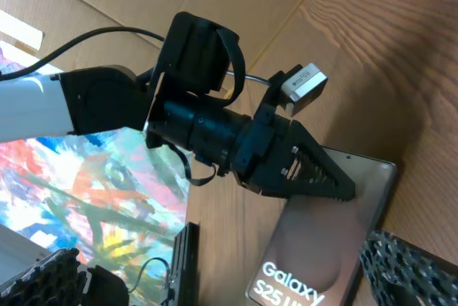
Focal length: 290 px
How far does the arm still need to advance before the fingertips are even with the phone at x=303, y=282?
11.6 centimetres
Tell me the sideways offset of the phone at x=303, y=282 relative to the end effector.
8.2 centimetres right
